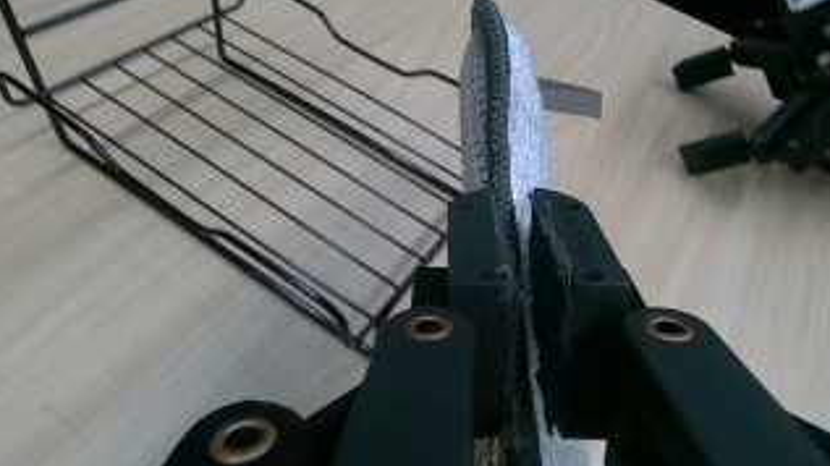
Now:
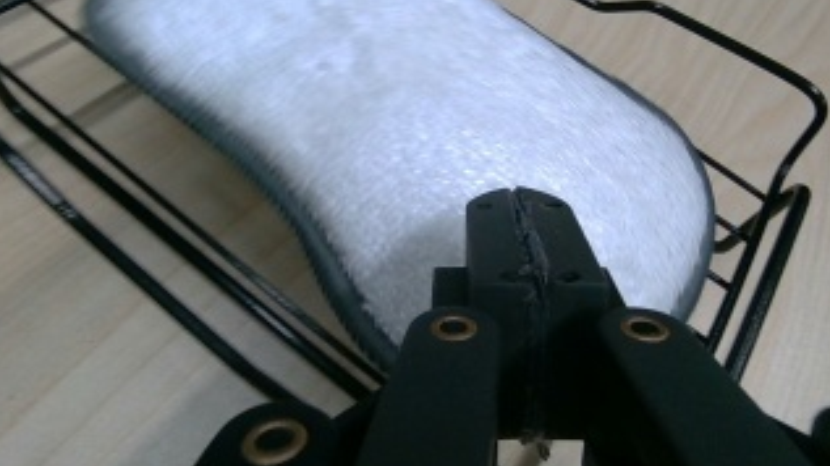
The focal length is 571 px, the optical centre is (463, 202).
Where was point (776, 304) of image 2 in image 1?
hidden
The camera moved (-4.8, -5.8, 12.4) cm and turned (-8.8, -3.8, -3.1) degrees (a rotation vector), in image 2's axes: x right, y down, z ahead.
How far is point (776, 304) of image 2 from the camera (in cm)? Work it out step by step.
Match in image 1: hidden, so can't triangulate
Estimated depth ≈ 18.4 cm
